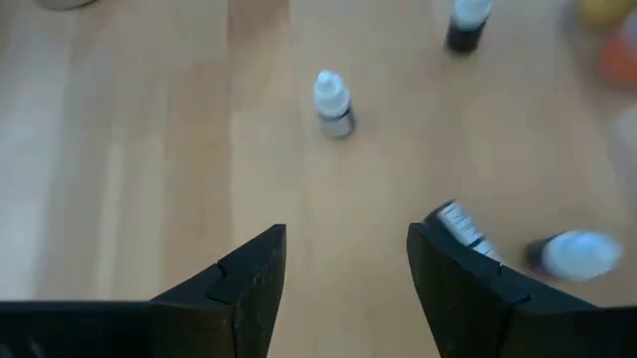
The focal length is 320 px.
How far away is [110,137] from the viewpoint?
0.239 metres

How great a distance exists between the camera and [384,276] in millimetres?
168

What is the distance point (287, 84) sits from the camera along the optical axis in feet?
0.721

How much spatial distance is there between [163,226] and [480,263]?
191mm

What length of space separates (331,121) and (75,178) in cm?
19.7

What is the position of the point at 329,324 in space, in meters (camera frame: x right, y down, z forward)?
(0.005, 0.074, 0.166)

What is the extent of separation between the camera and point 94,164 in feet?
0.769

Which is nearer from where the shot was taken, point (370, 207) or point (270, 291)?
point (270, 291)

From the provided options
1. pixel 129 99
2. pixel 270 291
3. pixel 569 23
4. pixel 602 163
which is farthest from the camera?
pixel 129 99

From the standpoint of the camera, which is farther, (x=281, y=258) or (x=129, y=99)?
(x=129, y=99)

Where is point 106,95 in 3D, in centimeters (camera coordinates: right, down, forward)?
(-17.0, -6.9, 25.4)

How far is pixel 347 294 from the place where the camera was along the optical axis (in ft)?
0.555

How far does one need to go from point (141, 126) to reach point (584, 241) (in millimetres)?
267

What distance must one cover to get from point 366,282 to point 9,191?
27.7 centimetres

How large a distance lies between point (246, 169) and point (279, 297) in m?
0.144

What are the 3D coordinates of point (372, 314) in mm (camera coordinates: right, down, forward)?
(26, 67, 164)

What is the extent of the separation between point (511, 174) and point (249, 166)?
0.151 metres

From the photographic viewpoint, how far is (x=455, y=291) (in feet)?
0.244

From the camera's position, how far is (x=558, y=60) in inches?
7.25

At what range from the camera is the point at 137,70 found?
25.5 cm

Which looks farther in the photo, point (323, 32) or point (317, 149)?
point (323, 32)

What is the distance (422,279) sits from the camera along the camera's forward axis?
0.310 ft

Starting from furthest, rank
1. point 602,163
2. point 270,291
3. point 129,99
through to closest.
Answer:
1. point 129,99
2. point 602,163
3. point 270,291
